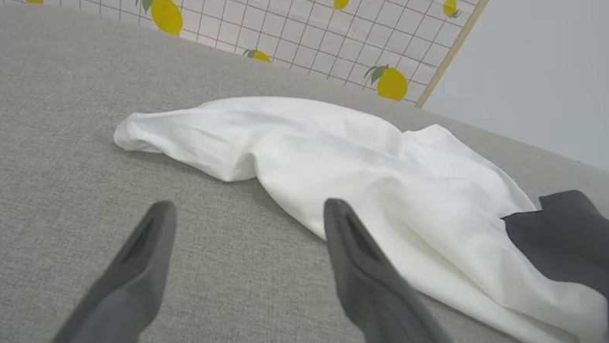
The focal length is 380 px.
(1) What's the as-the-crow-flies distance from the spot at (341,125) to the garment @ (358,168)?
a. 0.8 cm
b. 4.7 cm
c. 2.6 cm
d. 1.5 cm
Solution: b
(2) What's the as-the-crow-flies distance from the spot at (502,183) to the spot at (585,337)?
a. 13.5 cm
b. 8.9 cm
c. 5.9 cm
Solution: a
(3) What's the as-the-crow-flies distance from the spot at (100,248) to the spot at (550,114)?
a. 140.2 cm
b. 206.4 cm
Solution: a
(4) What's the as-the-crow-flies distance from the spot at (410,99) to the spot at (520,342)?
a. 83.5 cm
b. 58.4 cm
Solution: a
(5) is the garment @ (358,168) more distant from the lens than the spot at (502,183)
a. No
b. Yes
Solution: a
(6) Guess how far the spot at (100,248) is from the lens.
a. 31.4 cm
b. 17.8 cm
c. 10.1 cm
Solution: b
